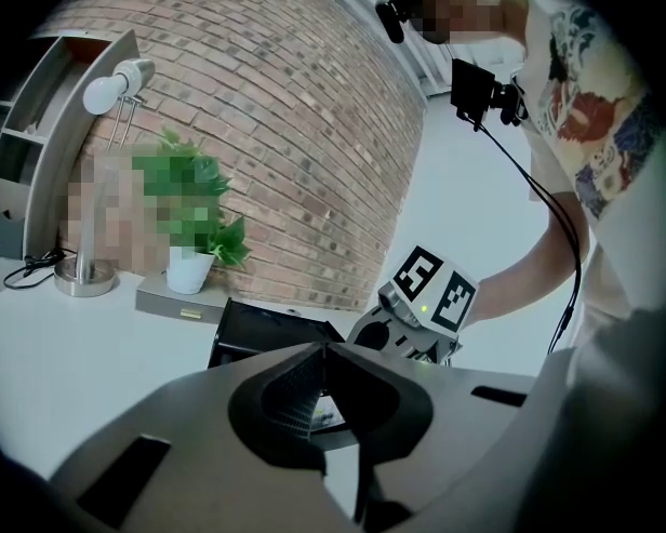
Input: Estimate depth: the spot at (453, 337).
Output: 142 mm.
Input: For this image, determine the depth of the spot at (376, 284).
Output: 1011 mm.
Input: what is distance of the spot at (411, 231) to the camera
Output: 939 mm.
